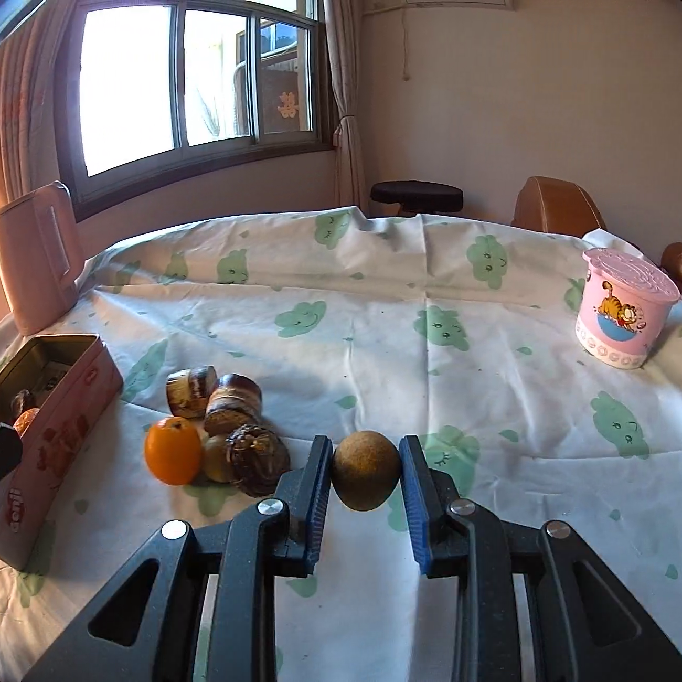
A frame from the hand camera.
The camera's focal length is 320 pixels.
Input: If the dark wrinkled fruit at pixel x=258, y=458 started tipping sideways toward the brown round fruit at pixel x=365, y=470, which side of the dark wrinkled fruit at pixel x=258, y=458, left or right as the camera sees it, would need a brace?
A: right
B: left
Output: A
Input: If this photo were mirrored left-to-right, would the dark wrinkled fruit at pixel x=258, y=458 then appear to the left of the brown round fruit at pixel x=365, y=470?
A: yes
B: no
Output: B
Input: If you cut the photo in half but wanted to keep the part of the pink cartoon tub at pixel x=628, y=297, which half would you keep, left or right?
A: left
B: right
Output: B
Input: If the pink cartoon tub at pixel x=628, y=297 were pushed directly away from the centre of the photo, which way would it move in the image, right or left?
A: right
B: left
Output: A
